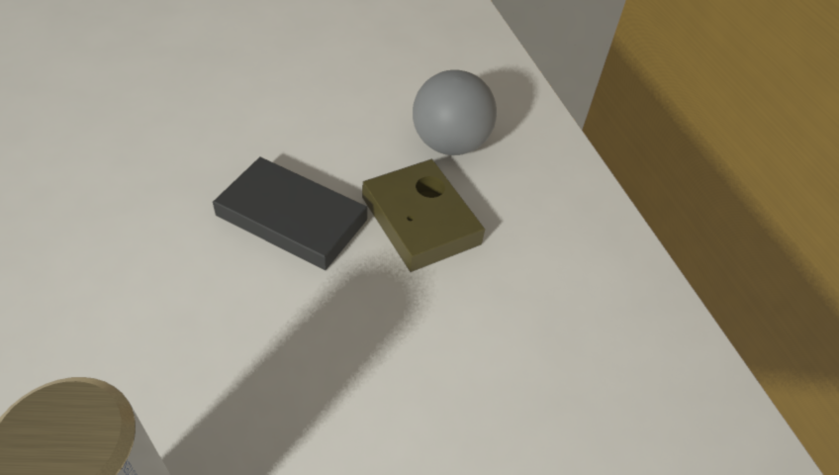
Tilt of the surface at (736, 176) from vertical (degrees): 0
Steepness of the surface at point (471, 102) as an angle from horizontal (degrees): 38
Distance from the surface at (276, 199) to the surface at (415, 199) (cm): 10
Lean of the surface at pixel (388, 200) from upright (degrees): 90
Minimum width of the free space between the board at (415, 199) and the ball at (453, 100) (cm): 1
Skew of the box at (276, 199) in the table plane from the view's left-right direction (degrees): 29
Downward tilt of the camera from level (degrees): 50
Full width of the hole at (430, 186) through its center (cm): 2
